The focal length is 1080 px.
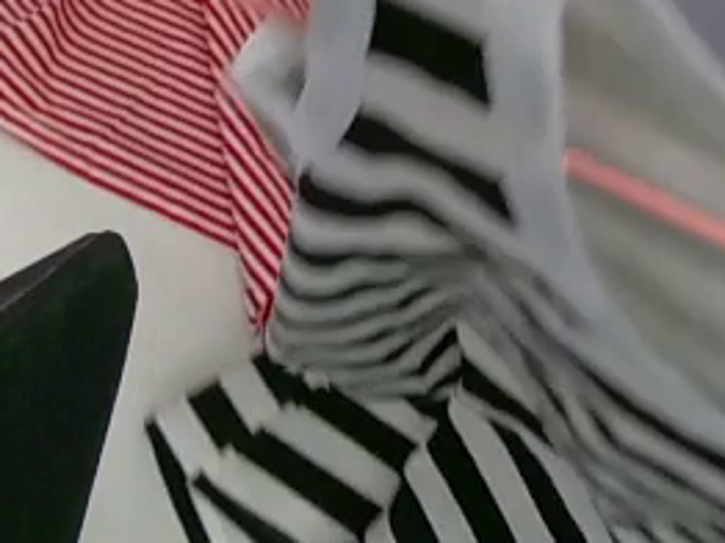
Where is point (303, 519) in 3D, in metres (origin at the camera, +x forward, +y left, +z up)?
(0.580, 0.029, -0.125)

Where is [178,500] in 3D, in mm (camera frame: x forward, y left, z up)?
(580, 92, -114)

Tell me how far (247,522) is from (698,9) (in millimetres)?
505

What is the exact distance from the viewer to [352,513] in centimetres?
58.2

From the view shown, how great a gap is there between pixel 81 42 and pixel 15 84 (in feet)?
0.17

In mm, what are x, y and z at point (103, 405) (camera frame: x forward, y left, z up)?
(145, 33, -17)

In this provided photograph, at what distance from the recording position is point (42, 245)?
64.1 cm

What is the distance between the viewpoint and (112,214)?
25.82 inches

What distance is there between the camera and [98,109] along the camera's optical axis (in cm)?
68.5

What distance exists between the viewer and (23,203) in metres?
0.65

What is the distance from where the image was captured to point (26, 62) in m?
0.69

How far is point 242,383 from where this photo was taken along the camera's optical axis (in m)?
0.61

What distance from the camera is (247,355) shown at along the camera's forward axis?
62.2cm

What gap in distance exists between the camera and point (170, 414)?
0.60 m
